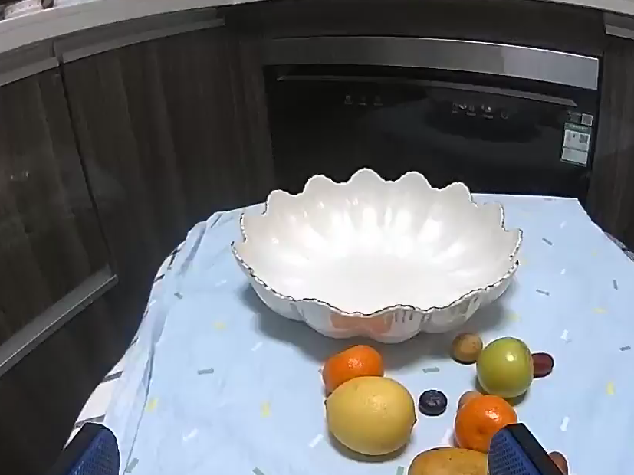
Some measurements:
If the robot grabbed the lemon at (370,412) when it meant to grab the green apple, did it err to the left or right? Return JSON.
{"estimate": "left"}
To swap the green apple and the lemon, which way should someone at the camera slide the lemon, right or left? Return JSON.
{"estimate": "right"}
